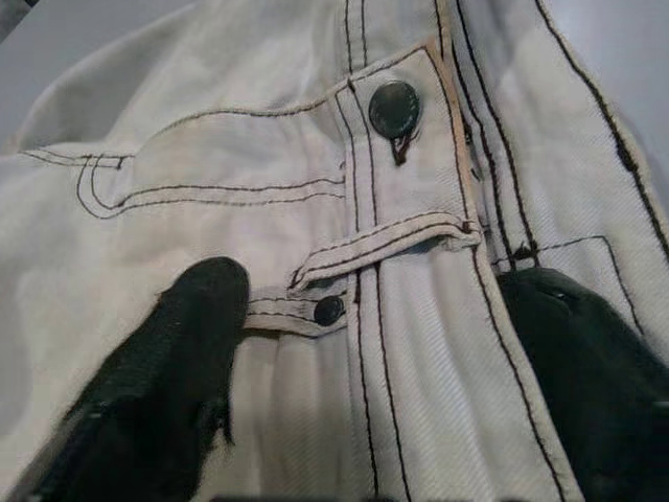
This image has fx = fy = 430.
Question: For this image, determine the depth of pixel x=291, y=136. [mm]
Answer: Along the camera's viewing axis, pixel x=291, y=136 is 132 millimeters out.

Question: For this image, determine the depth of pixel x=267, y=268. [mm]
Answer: Along the camera's viewing axis, pixel x=267, y=268 is 112 millimeters out.

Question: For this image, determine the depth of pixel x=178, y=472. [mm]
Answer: Along the camera's viewing axis, pixel x=178, y=472 is 68 millimeters out.

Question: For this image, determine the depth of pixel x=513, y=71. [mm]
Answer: Along the camera's viewing axis, pixel x=513, y=71 is 111 millimeters out.

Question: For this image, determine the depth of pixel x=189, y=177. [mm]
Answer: Along the camera's viewing axis, pixel x=189, y=177 is 130 millimeters out.

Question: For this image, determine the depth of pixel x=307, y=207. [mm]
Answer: Along the camera's viewing axis, pixel x=307, y=207 is 120 millimeters out.

